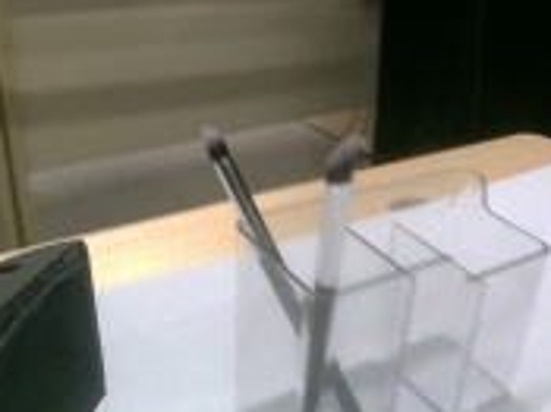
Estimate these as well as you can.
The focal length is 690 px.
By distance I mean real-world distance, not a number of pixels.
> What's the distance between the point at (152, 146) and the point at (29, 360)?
The actual distance between the point at (152, 146) and the point at (29, 360) is close to 1.586 metres.
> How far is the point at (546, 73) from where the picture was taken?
The point at (546, 73) lies at roughly 1.349 metres from the camera.
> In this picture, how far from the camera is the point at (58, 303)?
The camera sees the point at (58, 303) at a depth of 0.084 metres.
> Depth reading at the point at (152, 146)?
The estimated depth of the point at (152, 146) from the camera is 1.635 metres.
